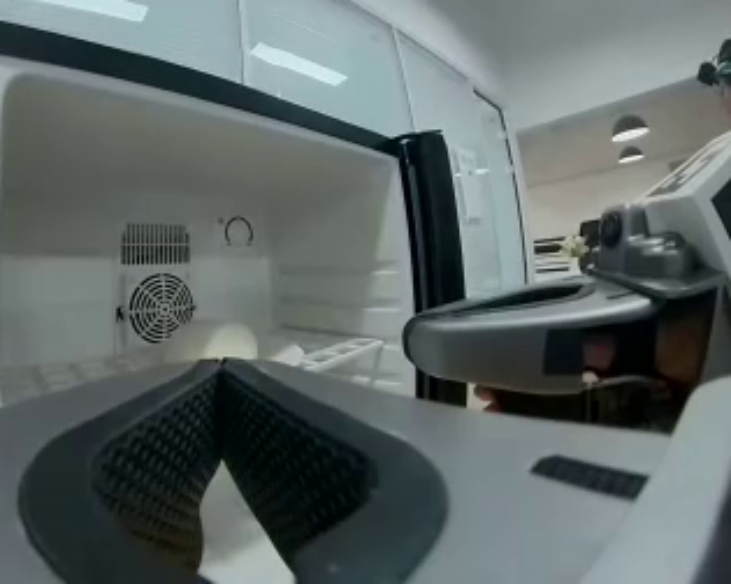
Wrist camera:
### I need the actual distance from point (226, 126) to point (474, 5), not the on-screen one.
162.1 in

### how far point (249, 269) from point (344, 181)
7.0 in

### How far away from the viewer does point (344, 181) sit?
15.4 in

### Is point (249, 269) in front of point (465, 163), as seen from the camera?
yes

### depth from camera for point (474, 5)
118.4 in

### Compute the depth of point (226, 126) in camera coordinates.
7.8 in

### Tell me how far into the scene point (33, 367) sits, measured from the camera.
9.2 in

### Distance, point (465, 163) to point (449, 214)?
85.4 in

